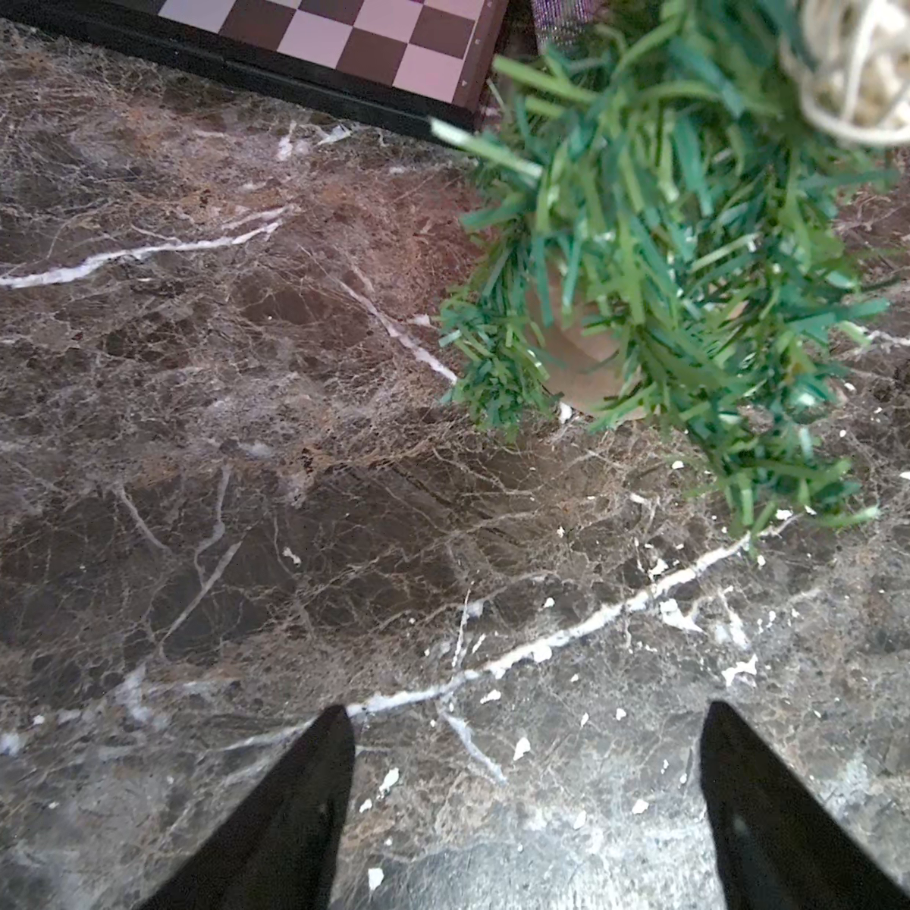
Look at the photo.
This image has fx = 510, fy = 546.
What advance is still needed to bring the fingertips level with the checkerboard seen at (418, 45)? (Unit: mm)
Still 292 millimetres.
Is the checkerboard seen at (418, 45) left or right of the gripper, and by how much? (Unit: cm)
6.0 centimetres to the left.
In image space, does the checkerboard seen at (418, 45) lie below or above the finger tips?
The checkerboard seen at (418, 45) appears above the finger tips in the camera image.
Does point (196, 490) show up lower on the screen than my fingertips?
No.
